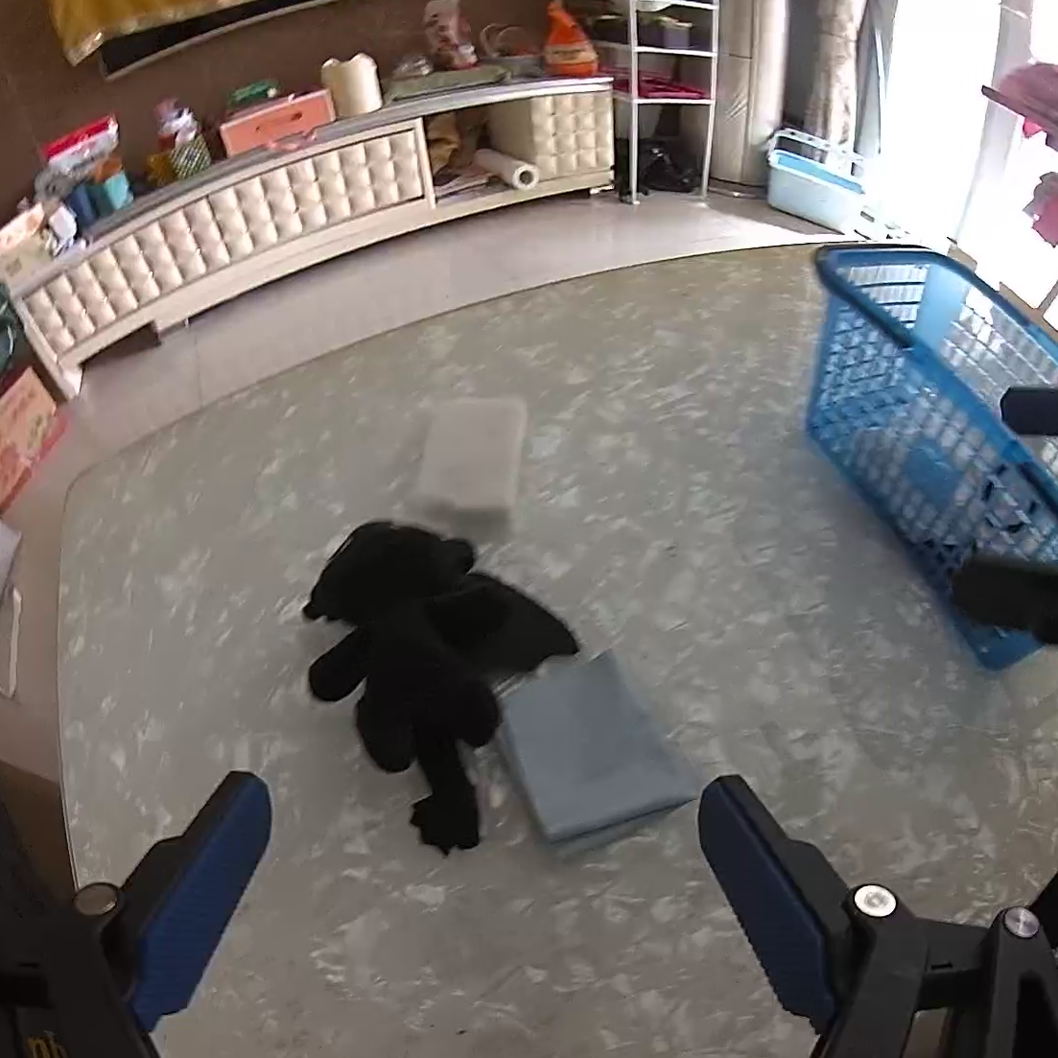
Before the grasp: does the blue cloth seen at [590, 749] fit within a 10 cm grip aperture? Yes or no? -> yes
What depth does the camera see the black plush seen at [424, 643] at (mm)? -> Roughly 248 mm from the viewpoint.
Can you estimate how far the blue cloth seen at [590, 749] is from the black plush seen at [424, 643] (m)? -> ~0.087 m
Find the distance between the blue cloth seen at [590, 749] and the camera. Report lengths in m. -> Looks like 0.253 m.
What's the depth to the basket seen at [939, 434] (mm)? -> Roughly 214 mm.
